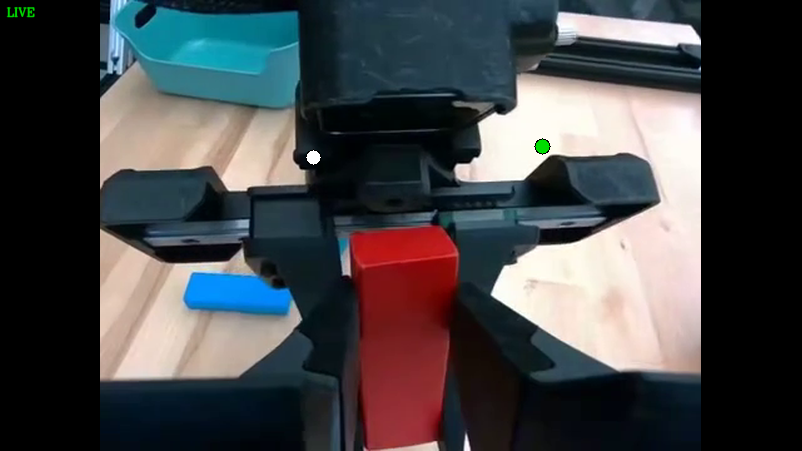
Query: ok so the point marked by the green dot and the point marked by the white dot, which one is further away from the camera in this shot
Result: The point marked by the green dot, it's more distant.
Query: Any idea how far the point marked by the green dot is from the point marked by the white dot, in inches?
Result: Around 14.6 inches.
